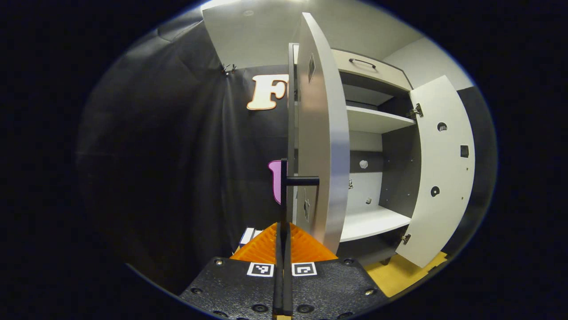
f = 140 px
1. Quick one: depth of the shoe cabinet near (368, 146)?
approximately 61.1 centimetres
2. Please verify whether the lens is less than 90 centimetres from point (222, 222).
yes
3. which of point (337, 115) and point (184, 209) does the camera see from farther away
point (184, 209)
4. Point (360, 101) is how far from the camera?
approximately 56.3 centimetres
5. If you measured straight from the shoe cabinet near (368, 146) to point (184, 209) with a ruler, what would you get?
approximately 87.4 centimetres
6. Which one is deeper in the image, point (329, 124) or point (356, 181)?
point (356, 181)
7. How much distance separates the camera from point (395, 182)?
approximately 50.4 centimetres
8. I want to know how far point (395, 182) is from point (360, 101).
approximately 47.3 centimetres
